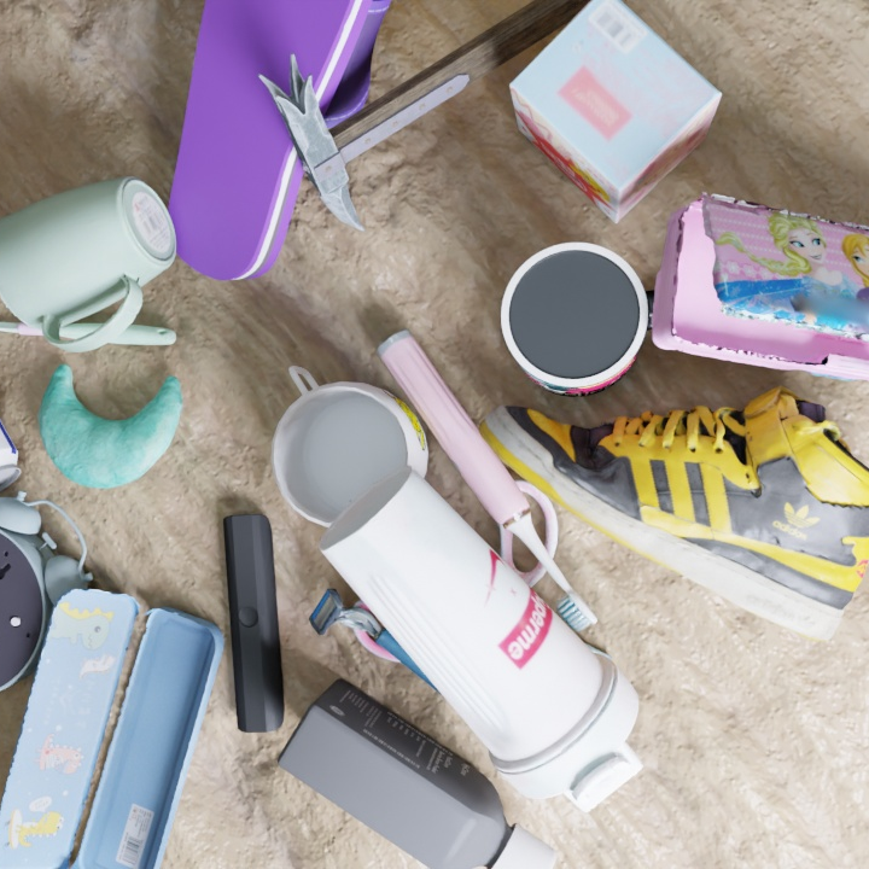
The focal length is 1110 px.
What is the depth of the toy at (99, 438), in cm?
77.1
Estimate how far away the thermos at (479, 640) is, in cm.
64.7
